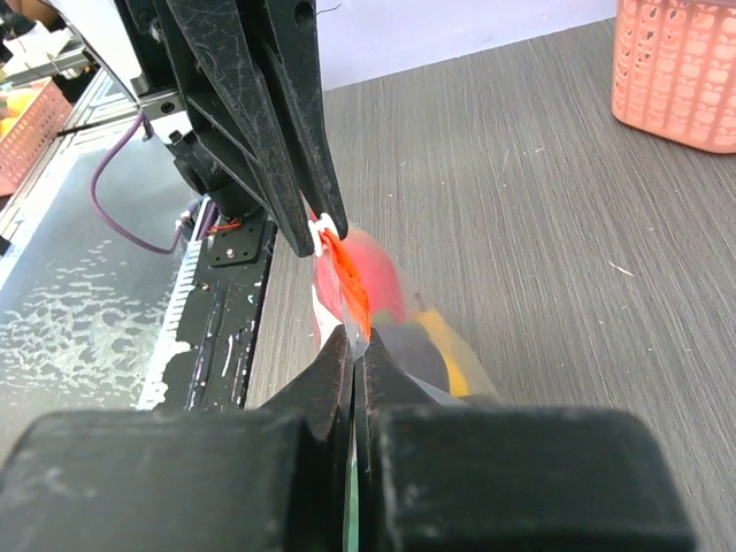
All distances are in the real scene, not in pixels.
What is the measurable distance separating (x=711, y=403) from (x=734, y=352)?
0.05 metres

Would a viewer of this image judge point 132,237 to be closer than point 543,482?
No

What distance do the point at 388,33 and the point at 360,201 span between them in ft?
1.05

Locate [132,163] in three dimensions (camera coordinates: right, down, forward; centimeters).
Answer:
(-41.0, -21.0, 80.4)

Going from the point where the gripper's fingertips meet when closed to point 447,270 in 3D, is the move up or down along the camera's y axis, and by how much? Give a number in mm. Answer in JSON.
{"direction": "up", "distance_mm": 29}

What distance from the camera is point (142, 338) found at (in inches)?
21.59

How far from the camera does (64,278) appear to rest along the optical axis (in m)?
0.66

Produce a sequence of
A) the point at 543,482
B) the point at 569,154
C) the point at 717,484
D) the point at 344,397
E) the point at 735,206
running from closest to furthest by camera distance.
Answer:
the point at 543,482 → the point at 344,397 → the point at 717,484 → the point at 735,206 → the point at 569,154

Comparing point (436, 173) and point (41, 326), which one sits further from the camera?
point (41, 326)

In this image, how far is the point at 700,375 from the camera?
0.35m

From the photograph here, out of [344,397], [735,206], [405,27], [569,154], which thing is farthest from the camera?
[405,27]

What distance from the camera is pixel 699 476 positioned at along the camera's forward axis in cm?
31.6

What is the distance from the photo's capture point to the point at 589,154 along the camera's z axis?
1.675 feet

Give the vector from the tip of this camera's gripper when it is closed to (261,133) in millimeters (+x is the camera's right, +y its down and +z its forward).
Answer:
(-33, -69, 8)

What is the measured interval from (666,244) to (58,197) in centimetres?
93.0

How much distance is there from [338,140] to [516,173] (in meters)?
0.27

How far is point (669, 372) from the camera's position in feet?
1.18

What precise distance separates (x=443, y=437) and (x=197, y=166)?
526 mm

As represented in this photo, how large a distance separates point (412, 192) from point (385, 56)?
31.2 cm

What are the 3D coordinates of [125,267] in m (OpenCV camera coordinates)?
(-0.334, -0.019, 0.636)

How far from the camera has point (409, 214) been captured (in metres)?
0.54

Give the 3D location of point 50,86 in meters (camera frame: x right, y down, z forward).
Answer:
(-0.699, -0.436, 1.002)

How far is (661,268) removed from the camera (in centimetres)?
41.0

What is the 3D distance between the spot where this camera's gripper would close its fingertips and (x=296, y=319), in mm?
358

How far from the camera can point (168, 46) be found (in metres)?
0.16

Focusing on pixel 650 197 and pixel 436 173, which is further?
pixel 436 173

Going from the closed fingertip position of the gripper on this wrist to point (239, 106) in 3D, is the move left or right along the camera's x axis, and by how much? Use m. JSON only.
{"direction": "left", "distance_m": 0.039}
